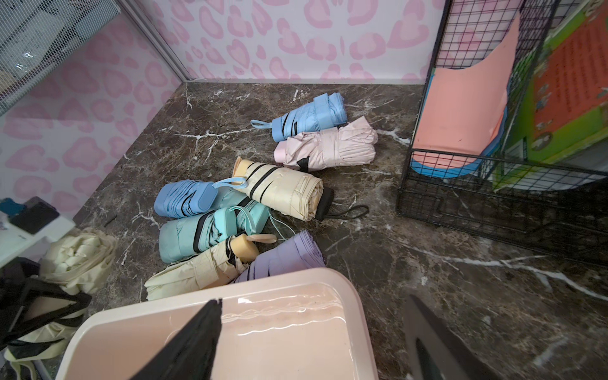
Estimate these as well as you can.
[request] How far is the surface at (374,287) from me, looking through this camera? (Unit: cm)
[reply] 28.7 cm
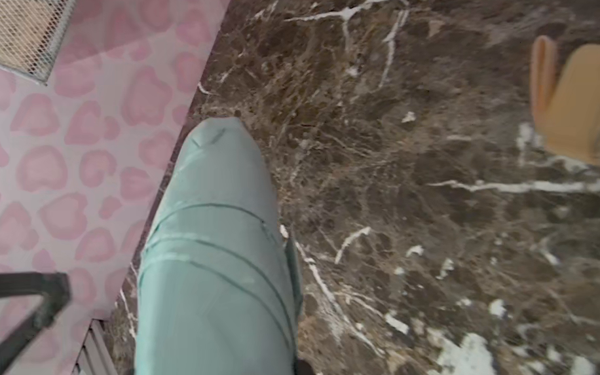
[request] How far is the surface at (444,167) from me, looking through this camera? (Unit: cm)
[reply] 36.2 cm
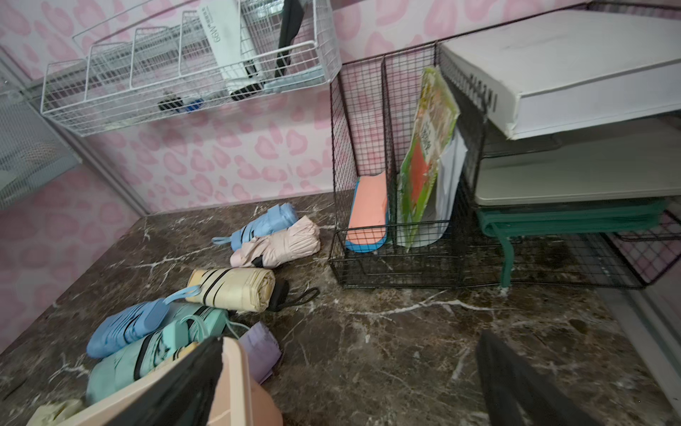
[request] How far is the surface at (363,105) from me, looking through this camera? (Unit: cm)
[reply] 51.6 cm
